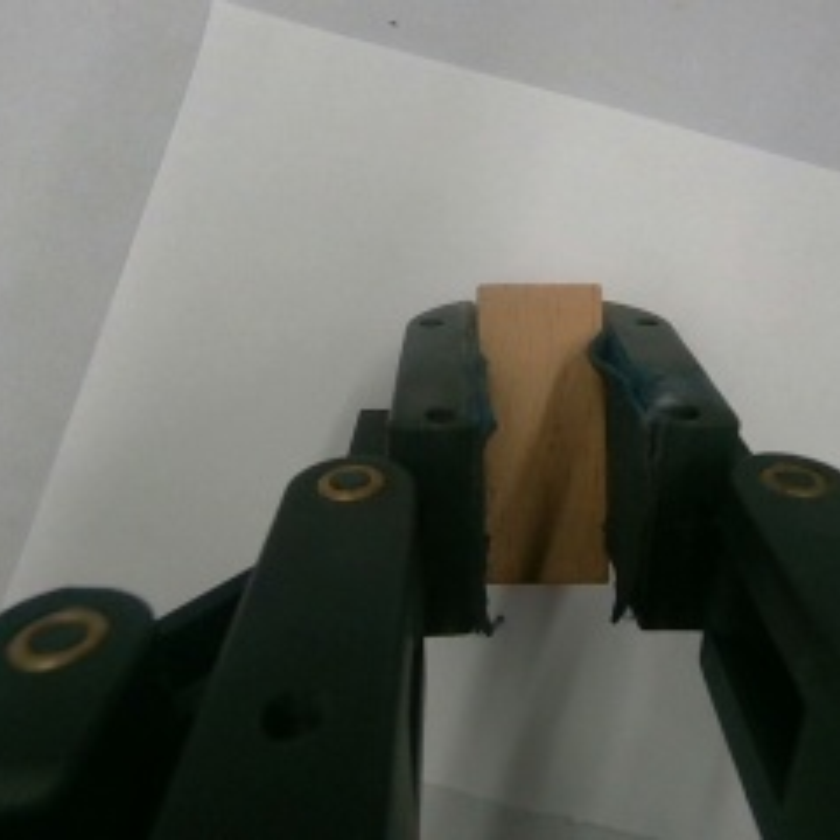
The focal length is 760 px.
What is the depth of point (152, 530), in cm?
10.7
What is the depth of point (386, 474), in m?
0.08
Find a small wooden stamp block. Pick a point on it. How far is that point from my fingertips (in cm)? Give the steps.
Where the fingertips would meet: pixel (527, 387), depth: about 10.8 cm
Small wooden stamp block: pixel (544, 421), depth: about 9.5 cm
Forward = object depth - fingertip depth = 9.5 - 10.8 = -1.3 cm
Right of the fingertips: about 0.2 cm
Down from the fingertips: about 0.5 cm
Distance = sqrt(forward^2 + right^2 + down^2) = sqrt((-1.3)^2 + 0.2^2 + 0.5^2) = 1.4 cm
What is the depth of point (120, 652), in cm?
5.8
